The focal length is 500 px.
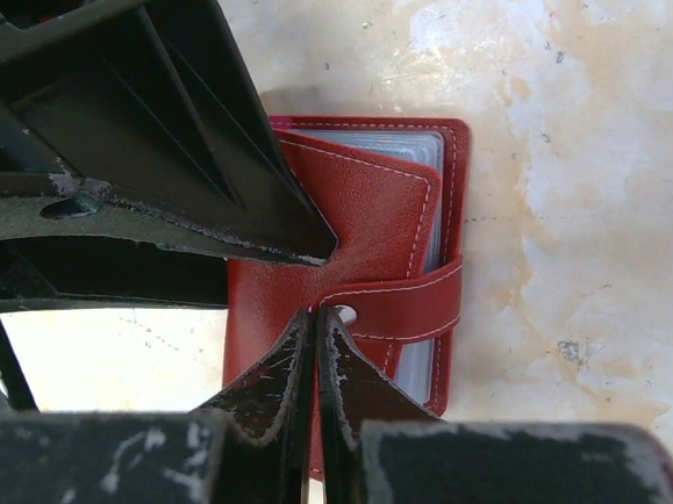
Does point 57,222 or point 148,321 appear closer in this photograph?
point 57,222

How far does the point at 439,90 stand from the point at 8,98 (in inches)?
4.49

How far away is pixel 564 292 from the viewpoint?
15.7cm

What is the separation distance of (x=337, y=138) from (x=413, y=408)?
9.9cm

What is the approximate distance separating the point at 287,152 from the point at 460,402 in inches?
4.20

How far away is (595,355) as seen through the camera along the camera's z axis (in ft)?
0.523

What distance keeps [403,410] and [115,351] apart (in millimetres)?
194

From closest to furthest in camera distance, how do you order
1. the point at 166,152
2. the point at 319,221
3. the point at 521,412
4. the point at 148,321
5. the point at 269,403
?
the point at 269,403 → the point at 166,152 → the point at 319,221 → the point at 521,412 → the point at 148,321

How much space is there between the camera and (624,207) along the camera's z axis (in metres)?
0.145

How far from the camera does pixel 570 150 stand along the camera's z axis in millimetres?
145

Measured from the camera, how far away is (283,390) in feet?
0.282

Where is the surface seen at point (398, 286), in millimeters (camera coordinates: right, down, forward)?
(17, 10, 142)

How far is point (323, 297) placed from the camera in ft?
0.484

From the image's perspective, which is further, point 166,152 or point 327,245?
point 327,245

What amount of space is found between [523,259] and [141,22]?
124 mm

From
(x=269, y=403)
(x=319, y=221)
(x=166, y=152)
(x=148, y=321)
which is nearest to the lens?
(x=269, y=403)

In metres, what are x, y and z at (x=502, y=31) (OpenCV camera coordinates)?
(0.047, -0.063, 0.142)

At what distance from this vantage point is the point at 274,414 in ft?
0.248

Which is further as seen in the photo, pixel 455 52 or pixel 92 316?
pixel 92 316

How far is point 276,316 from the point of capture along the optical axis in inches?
6.27

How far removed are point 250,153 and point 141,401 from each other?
6.35 inches

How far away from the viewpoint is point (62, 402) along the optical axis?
0.260 meters

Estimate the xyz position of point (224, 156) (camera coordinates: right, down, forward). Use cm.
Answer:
(-2.7, -2.3, 12.3)
